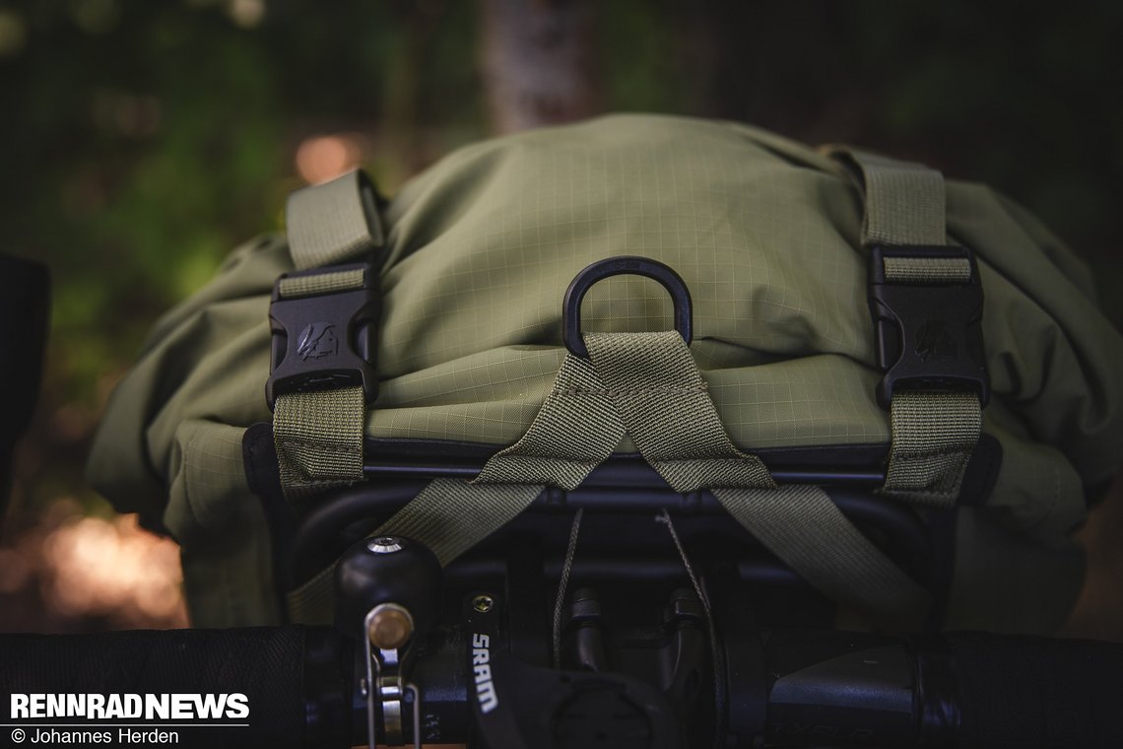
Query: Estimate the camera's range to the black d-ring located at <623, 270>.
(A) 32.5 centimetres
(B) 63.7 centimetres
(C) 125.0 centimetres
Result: (A)
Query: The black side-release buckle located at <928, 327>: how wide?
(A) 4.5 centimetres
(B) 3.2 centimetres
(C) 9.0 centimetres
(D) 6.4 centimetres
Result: (B)
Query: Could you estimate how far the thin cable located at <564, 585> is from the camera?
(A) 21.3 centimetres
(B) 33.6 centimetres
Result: (B)
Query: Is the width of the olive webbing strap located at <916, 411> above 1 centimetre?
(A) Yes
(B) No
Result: (A)
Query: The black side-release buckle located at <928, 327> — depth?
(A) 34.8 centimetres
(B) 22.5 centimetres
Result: (A)
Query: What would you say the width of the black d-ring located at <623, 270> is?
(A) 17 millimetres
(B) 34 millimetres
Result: (B)
